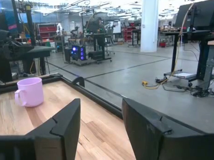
What's the distance to the lilac mug near [31, 91] from the camera position?
a) 1.850 meters
b) 0.520 meters
c) 1.212 meters
d) 0.794 meters
b
I'm curious how wide the lilac mug near [31, 91] is.
a) 0.097 meters
b) 0.046 meters
a
